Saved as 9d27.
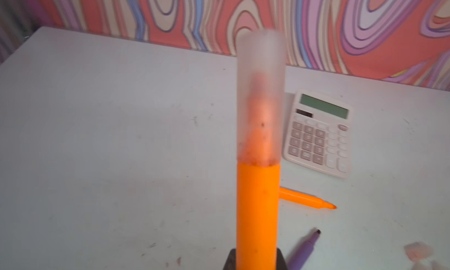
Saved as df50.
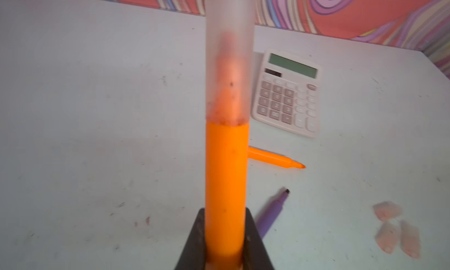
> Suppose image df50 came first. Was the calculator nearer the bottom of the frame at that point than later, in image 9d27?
no
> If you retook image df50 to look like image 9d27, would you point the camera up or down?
up
